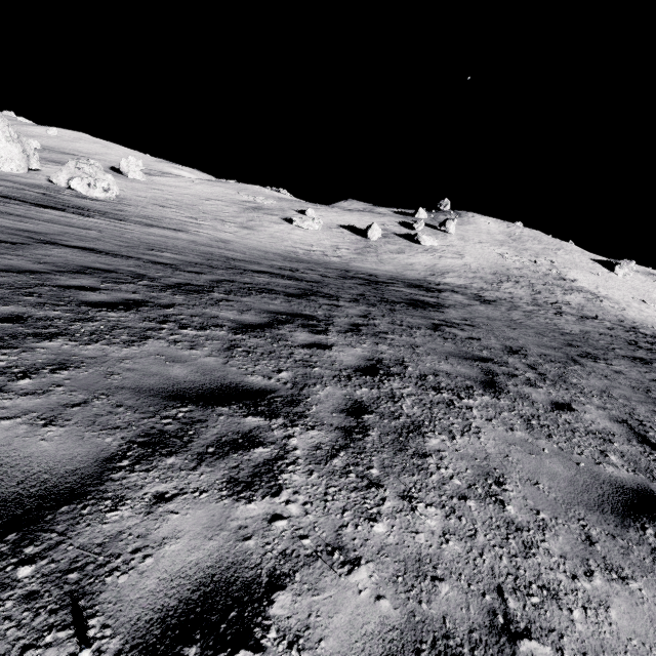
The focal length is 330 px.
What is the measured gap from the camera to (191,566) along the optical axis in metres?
1.66

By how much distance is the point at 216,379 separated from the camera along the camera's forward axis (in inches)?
139

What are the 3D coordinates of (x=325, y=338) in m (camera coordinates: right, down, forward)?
(-0.05, 0.20, 5.98)

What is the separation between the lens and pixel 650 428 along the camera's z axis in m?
5.32

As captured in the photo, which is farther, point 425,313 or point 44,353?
point 425,313

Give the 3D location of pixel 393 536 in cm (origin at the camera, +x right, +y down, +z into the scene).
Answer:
(42, 135, 212)

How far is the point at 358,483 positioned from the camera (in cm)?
251

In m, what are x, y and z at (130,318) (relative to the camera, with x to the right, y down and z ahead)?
(-2.82, -0.14, 4.70)

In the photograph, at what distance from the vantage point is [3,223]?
10.1 m

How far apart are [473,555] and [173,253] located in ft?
42.8

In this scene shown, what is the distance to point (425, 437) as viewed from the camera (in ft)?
11.1

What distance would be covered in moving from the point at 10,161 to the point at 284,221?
25333mm

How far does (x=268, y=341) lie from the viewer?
5094mm

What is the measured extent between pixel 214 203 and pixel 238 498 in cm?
4397

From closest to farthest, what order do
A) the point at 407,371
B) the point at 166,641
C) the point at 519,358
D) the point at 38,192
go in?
1. the point at 166,641
2. the point at 407,371
3. the point at 519,358
4. the point at 38,192

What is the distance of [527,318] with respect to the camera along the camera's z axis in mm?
18312

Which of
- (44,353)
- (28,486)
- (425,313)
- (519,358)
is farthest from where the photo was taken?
(425,313)

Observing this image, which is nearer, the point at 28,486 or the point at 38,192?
the point at 28,486

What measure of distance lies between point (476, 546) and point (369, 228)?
4319 cm

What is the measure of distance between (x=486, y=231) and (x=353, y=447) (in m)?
74.4

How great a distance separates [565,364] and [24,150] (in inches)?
1703

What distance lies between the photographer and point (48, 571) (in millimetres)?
1490
